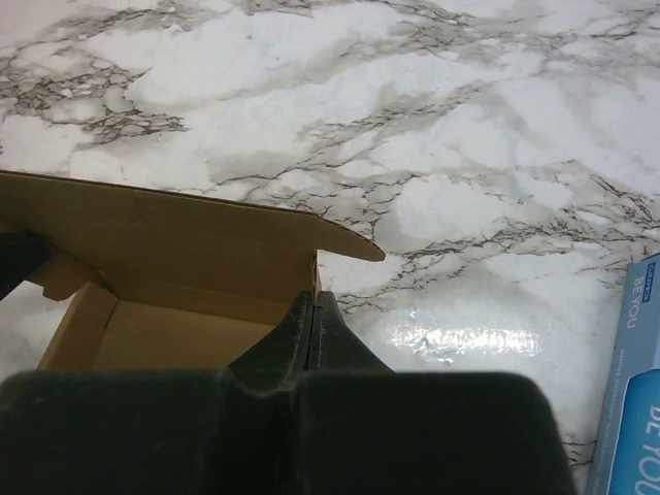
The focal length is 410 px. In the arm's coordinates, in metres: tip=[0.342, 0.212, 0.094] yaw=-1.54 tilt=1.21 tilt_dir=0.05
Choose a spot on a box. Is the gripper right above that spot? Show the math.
Box: at (626, 459)
Where the gripper would land: (330, 332)
Error right in the picture: about 0.136 m
Error up in the picture: about -0.062 m
Picture right, in the arm's axes = (cos(yaw), sin(yaw)) = (cos(-1.54), sin(-1.54)) = (0.031, -1.000)
Picture up, in the arm's axes = (-sin(yaw), cos(yaw)) = (1.000, 0.031)
Move = error right * picture right + error up * picture up = 0.136 * (0.031, -1.000) + (-0.062) * (1.000, 0.031) = (-0.058, -0.138) m
New position = tip + move = (0.342, 0.212) + (-0.058, -0.138) = (0.284, 0.074) m
Length of the move = sqrt((-0.058)^2 + (-0.138)^2) = 0.150 m
Lined up (within 0.02 m)? 0.150 >= 0.02, so no
